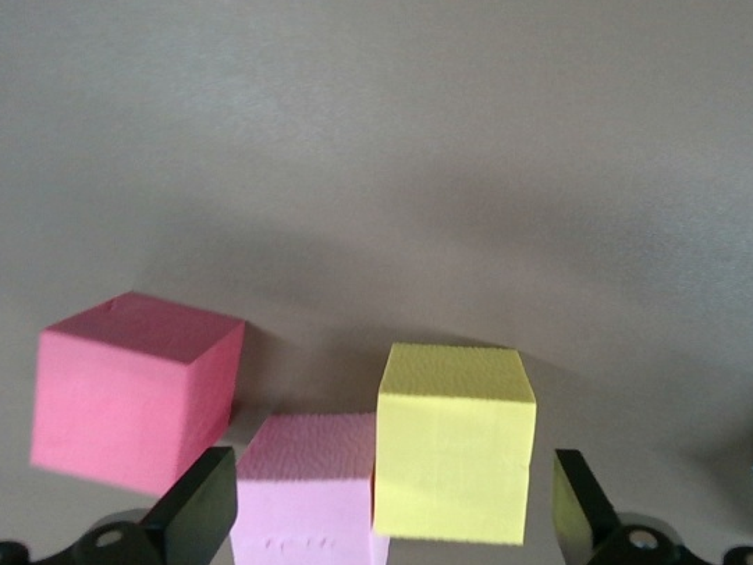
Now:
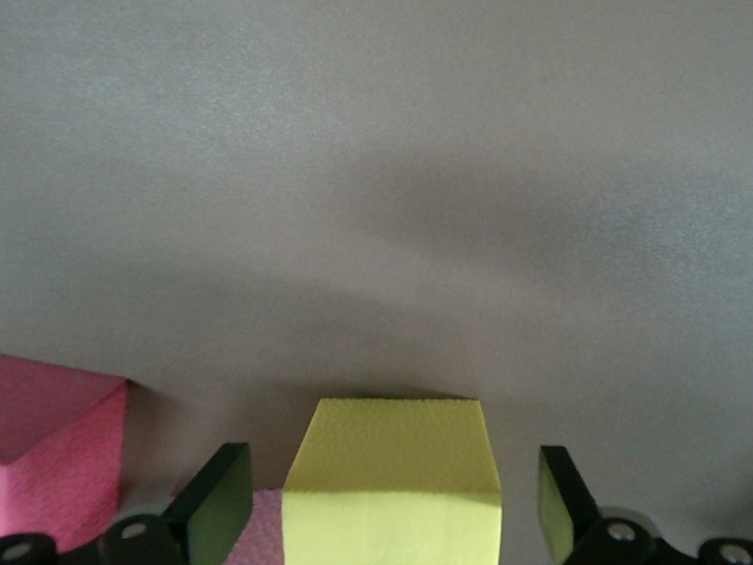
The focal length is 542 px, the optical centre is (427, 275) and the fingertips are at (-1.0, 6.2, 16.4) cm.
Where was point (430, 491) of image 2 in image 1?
[484, 399]
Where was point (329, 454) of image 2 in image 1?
[406, 375]
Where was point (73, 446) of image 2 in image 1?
[215, 363]
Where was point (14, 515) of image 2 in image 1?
[187, 402]
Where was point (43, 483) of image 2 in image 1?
[200, 385]
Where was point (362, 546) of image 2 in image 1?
[433, 438]
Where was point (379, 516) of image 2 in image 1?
[446, 417]
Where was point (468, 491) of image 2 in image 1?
[512, 401]
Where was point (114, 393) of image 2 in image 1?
[238, 330]
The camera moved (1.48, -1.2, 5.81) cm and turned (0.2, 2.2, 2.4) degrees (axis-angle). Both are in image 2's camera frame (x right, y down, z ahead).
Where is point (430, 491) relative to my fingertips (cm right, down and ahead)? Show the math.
Same point in image 1: (484, 399)
Lens distortion: small
Without the rotation = (484, 399) rotated by (-0.2, -2.2, -2.4) degrees = (468, 399)
Parallax in y = 399 - 491 = -92 px
Pixels from centre = 399 - 275 = 124 px
Depth = (focal length * move down - pixels from centre * move ahead) / parallax = (542 * (-1.2) - 124 * 5.81) / (-92) = (-650.4 - 720.44) / (-92) = -1370.84 / (-92) = 14.9 cm
Right of the camera = (x - centre x) * depth / focal length = (430 - 427) * 14.9 / 542 = 0.1 cm
Down from the camera = (y - centre y) * depth / focal length = (491 - 275) * 14.9 / 542 = 5.9 cm
From the fingertips = (right, down, depth) - fingertips = (0.1, 5.9, 14.9) - (-1.0, 6.2, 16.4) = (1.1, -0.3, -1.5) cm
Is that point where the fingertips would close? yes
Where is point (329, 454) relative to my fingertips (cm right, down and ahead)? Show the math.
Same point in image 1: (406, 375)
Lens distortion: small
Without the rotation = (406, 375) rotated by (-0.2, -2.2, -2.4) degrees = (389, 378)
Parallax in y = 378 - 454 = -76 px
Pixels from centre = 378 - 275 = 103 px
Depth = (focal length * move down - pixels from centre * move ahead) / parallax = (542 * (-1.2) - 103 * 5.81) / (-76) = (-650.4 - 598.43) / (-76) = -1248.83 / (-76) = 16.4 cm
Right of the camera = (x - centre x) * depth / focal length = (329 - 427) * 16.4 / 542 = -3.0 cm
Down from the camera = (y - centre y) * depth / focal length = (454 - 275) * 16.4 / 542 = 5.4 cm
From the fingertips = (right, down, depth) - fingertips = (-3.0, 5.4, 16.4) - (-1.0, 6.2, 16.4) = (-2.0, -0.8, 0.0) cm
Is that point where the fingertips would close? yes
